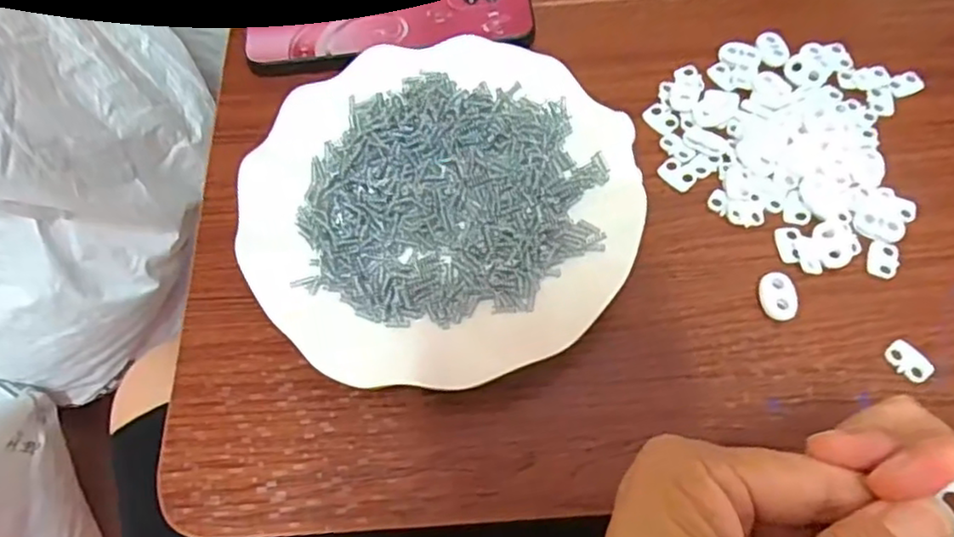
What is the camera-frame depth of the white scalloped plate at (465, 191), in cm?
31.7
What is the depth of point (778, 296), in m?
0.295
